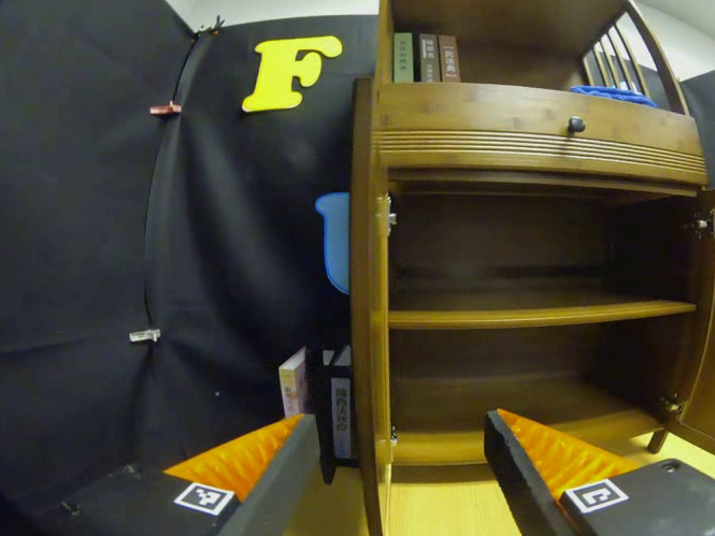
The actual distance between the surface at [253, 93] and the surface at [630, 434] is close to 1357 mm.
From the viewpoint of this photo, the surface at [630, 434] is 417 mm away.
The Euclidean distance from the surface at [486, 486] to the surface at [127, 356] measures 908 mm.
Relative to the camera, the surface at [511, 80] sits at a depth of 760 mm.
Seen from the camera, the surface at [486, 486] lies at a depth of 488 mm.
The distance between the camera and the surface at [127, 356] comes out to 745 mm.
